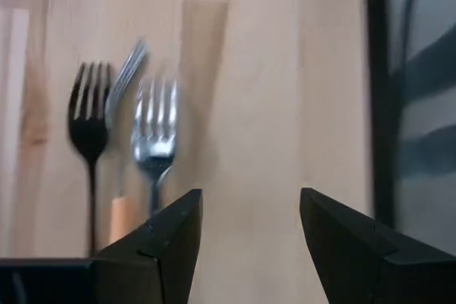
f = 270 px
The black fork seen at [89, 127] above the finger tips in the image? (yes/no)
yes

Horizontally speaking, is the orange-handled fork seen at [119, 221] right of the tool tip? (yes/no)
no

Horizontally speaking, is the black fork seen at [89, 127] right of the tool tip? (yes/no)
no

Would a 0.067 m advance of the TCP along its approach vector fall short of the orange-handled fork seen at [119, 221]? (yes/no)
no

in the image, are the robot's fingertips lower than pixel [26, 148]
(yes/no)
yes

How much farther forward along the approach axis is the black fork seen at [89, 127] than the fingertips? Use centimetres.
approximately 6.0 cm

